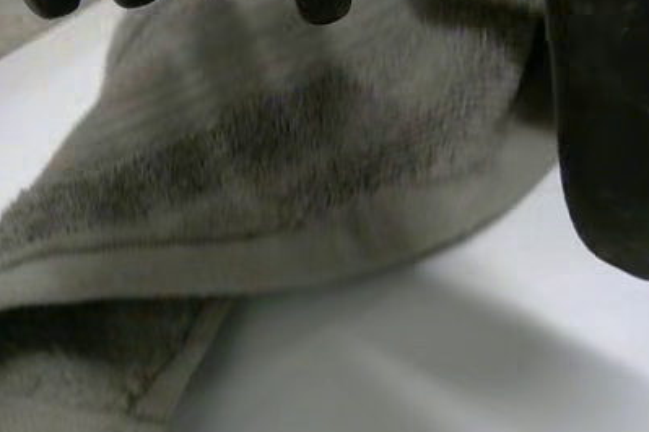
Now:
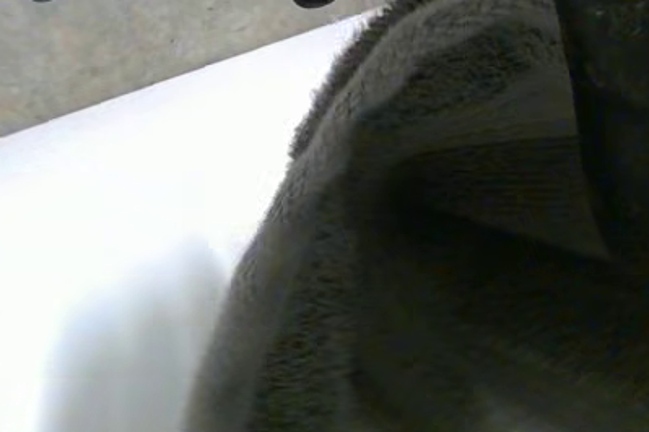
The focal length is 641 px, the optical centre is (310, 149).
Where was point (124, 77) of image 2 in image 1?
out of view
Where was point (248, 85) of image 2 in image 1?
[26, 74]
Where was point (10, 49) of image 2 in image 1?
out of view
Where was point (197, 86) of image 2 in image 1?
out of view
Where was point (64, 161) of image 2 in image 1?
out of view
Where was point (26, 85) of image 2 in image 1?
out of view
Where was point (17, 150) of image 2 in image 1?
out of view
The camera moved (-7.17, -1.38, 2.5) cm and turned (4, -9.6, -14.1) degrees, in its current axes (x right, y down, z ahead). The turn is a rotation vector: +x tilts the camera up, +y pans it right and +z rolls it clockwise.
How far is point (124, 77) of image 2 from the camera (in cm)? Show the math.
In image 1: out of view, so can't triangulate
Depth by eye ≈ 59.2 cm
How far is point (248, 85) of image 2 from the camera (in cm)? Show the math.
In image 1: (26, 74)
Lens distortion: small
Without the rotation = (26, 74) rotated by (-4, 9.6, 14.1) degrees = (167, 72)
Parallax in x = 167 - 248 = -81 px
Pixels from centre = 167 - 310 = -143 px
Depth = (focal length × move right - pixels from centre × move ahead) / parallax = (641 × (-7.17) - (-143) × 2.5) / (-81) = (-4595.97 - (-357.5)) / (-81) = -4238.47 / (-81) = 52.3 cm
